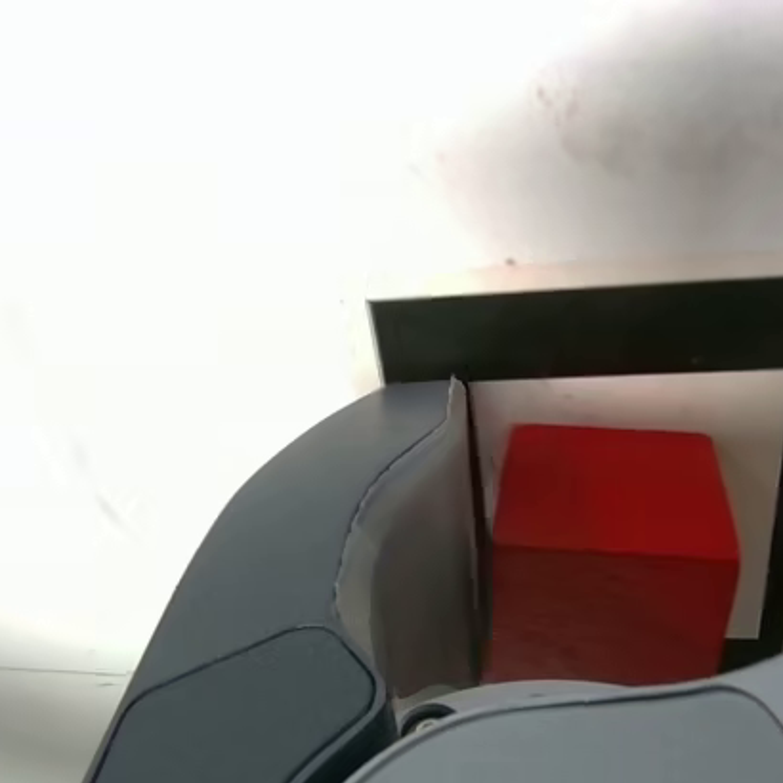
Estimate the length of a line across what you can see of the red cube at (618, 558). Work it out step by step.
Actual span ≈ 3.7 cm
Opposite edges: (496, 552), (738, 565)
Span in the image = √((738 − 496)² + (565 − 552)²) = 242 px
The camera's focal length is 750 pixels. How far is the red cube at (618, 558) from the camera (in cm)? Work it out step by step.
Distance from the camera = focal length × actual span / span in the image = 750 × 3.7 / 242 = 11.5 cm
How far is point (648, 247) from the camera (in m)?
0.131
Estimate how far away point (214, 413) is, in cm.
16.4
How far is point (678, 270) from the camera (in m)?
0.132
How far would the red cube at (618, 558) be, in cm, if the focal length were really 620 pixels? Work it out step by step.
Distance from the camera = focal length × actual span / span in the image = 620 × 3.7 / 242 = 9.5 cm
